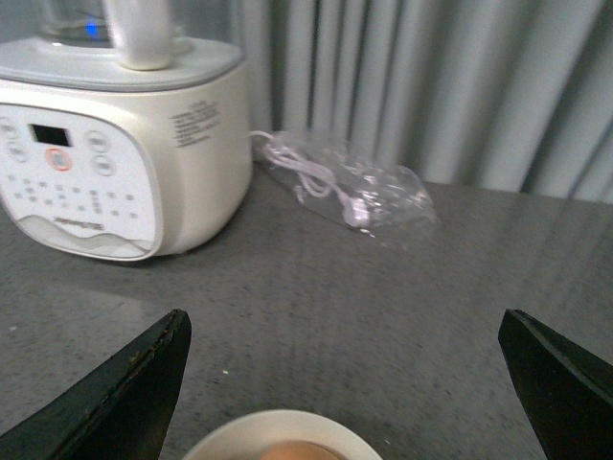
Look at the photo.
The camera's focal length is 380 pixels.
Up or down in my own frame, to aim at the white bowl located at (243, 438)? Down
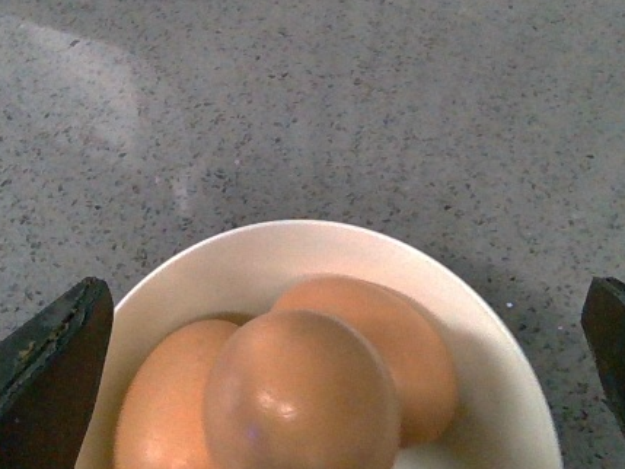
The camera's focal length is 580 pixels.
Up or down in my own frame, to aim at the white bowl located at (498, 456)? Down
